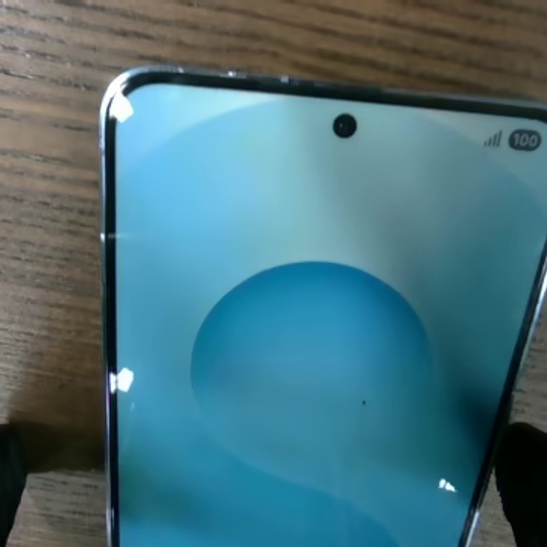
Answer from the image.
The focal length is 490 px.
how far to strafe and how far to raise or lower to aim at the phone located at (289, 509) 0.2 inches to the right, 0.4 inches down
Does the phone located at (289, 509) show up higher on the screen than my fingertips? no
